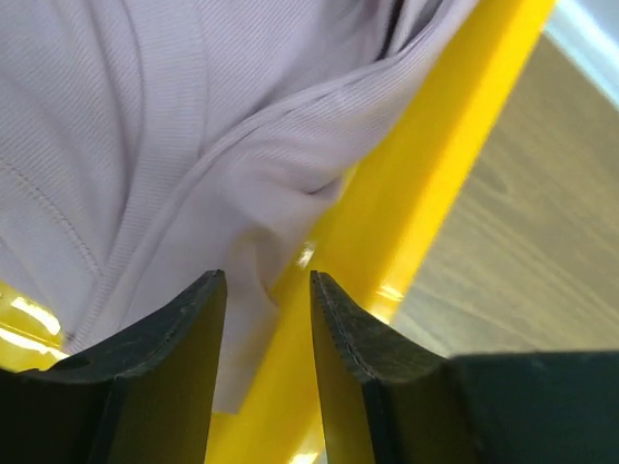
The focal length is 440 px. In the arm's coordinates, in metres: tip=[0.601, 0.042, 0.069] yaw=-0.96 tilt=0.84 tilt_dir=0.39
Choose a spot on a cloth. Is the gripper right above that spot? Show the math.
Cloth: pixel (146, 122)
Where the gripper would land: (259, 271)
Offset right in the image ≈ -0.040 m
Offset up in the image ≈ 0.056 m
Image right, in the arm's axes = (cos(yaw), sin(yaw)) = (cos(-0.96), sin(-0.96)) = (0.574, -0.819)
Image up, in the arm's axes = (-sin(yaw), cos(yaw)) = (0.819, 0.574)
Move = offset right × image right + offset up × image up = -0.040 × (0.574, -0.819) + 0.056 × (0.819, 0.574) = (0.023, 0.065) m
Goal = tip + move = (0.601, 0.042) + (0.023, 0.065) = (0.624, 0.107) m
Distance to move = √(0.023² + 0.065²) = 0.069 m
Lined up (within 0.02 m)? 0.069 ≥ 0.02, so no
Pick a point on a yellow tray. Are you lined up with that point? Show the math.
Yellow tray: pixel (374, 237)
Where the gripper would land: (259, 271)
Offset right in the image ≈ 0.037 m
Offset up in the image ≈ 0.013 m
Image right, in the arm's axes = (cos(yaw), sin(yaw)) = (cos(-0.96), sin(-0.96)) = (0.574, -0.819)
Image up, in the arm's axes = (-sin(yaw), cos(yaw)) = (0.819, 0.574)
Move = offset right × image right + offset up × image up = 0.037 × (0.574, -0.819) + 0.013 × (0.819, 0.574) = (0.032, -0.023) m
Goal = tip + move = (0.601, 0.042) + (0.032, -0.023) = (0.633, 0.019) m
Distance to move = √(0.032² + (-0.023)²) = 0.039 m
Lined up (within 0.02 m)? 0.039 ≥ 0.02, so no
